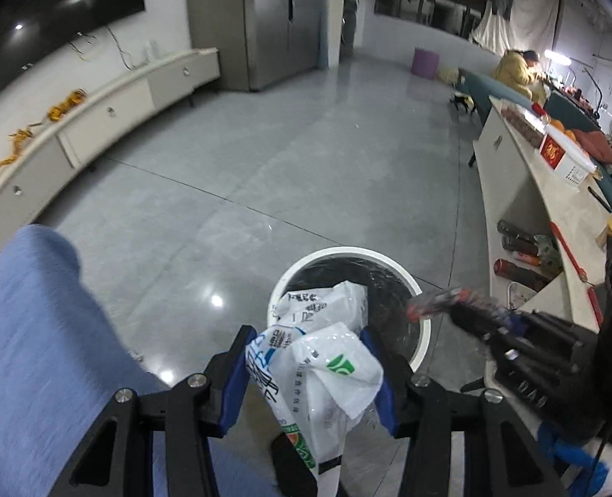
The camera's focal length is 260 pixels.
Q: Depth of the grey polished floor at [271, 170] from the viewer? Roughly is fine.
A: 39 inches.
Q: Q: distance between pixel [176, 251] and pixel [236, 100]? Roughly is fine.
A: 49 inches.
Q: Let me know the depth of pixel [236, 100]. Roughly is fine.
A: 58 inches.
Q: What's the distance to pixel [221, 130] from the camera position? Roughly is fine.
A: 47 inches.
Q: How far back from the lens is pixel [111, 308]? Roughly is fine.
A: 24 inches.
